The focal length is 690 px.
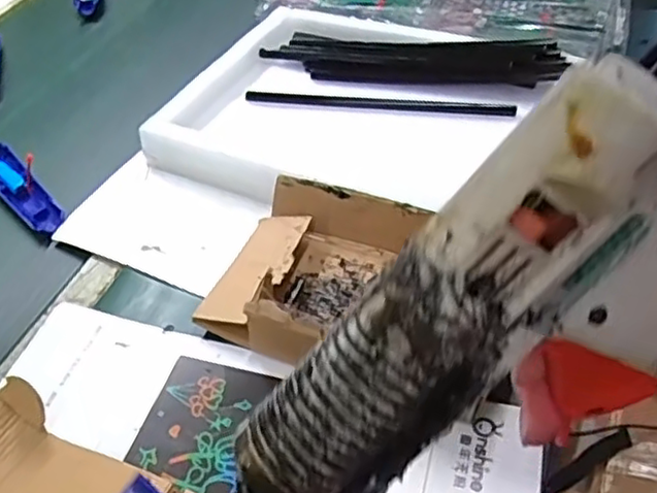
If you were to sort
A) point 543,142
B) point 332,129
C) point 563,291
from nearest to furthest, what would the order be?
point 543,142 → point 563,291 → point 332,129

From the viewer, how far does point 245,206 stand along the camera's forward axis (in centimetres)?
61.2

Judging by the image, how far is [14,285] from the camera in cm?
57.7

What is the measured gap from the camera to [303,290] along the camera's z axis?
545 mm

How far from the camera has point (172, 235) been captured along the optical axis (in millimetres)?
587

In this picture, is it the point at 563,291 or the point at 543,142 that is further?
the point at 563,291

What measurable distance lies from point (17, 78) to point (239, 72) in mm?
270

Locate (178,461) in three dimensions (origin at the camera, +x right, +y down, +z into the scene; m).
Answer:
(-0.097, 0.140, 0.441)

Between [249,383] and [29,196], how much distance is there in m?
0.301

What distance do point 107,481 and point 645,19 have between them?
4.251ft

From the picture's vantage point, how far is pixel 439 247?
0.662 feet

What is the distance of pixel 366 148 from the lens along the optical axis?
71.8cm

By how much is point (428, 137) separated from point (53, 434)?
1.452 feet

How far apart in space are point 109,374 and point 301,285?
0.162m

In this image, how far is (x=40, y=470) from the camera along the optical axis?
421 mm

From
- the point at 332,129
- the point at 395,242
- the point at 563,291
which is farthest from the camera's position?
the point at 332,129

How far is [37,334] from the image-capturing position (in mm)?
509

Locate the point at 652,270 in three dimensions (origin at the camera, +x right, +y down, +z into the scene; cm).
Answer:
(9.4, 0.7, 21.1)

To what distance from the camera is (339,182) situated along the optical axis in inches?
29.65

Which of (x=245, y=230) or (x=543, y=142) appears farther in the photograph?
(x=245, y=230)

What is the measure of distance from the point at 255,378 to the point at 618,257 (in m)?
0.324

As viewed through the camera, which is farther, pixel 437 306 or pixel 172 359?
pixel 172 359

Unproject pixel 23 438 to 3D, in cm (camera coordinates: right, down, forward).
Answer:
(-20.1, 12.7, 44.0)
